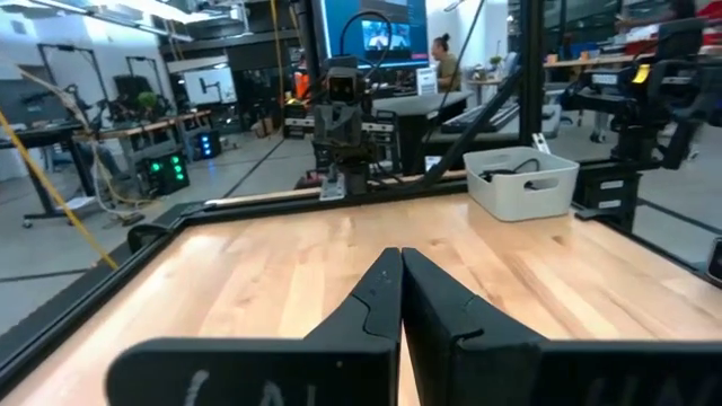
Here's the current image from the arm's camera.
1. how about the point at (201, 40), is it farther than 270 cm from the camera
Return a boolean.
True
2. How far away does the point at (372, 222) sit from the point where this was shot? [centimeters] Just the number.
66.6
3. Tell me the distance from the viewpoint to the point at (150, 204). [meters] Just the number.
3.964
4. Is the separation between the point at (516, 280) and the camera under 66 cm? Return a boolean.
True
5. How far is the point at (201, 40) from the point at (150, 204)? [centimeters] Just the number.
249.9
